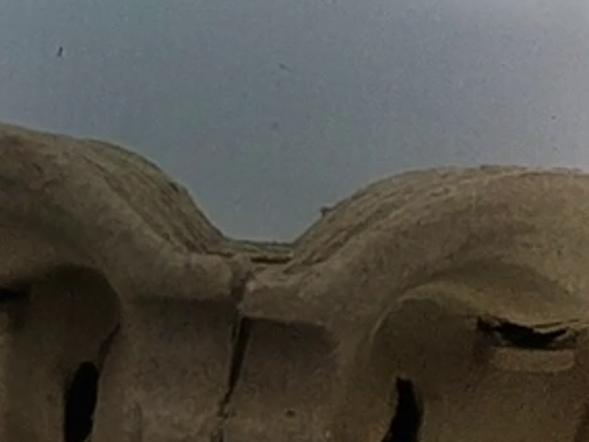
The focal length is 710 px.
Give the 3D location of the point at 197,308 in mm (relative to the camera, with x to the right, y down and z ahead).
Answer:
(-12, 11, 90)

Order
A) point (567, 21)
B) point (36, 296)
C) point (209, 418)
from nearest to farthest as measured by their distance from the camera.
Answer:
point (209, 418), point (36, 296), point (567, 21)

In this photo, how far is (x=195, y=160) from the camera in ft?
0.604

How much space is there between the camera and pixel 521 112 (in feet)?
0.604

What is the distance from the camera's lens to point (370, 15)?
18.2 cm

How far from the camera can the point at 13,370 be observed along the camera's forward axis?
12.6 centimetres

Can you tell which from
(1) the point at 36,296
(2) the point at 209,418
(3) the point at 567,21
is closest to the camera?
(2) the point at 209,418

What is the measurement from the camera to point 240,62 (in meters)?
0.182

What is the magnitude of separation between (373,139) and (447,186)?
9.4 centimetres

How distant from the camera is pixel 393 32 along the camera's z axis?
182 millimetres

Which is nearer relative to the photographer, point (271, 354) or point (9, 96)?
point (271, 354)

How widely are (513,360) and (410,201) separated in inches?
2.11

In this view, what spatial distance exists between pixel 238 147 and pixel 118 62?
4.0cm

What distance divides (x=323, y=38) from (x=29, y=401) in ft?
0.379

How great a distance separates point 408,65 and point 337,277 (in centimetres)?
10.7

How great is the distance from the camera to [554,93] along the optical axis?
0.184 m

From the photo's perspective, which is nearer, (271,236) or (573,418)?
(573,418)

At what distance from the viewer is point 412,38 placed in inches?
7.17

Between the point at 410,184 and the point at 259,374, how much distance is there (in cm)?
3.2

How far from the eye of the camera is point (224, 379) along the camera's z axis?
0.088m

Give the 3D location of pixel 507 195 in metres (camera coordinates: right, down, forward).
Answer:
(0.028, -0.003, 0.090)

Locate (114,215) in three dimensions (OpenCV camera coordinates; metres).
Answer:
(-0.023, 0.000, 0.088)

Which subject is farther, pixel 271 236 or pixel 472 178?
pixel 271 236
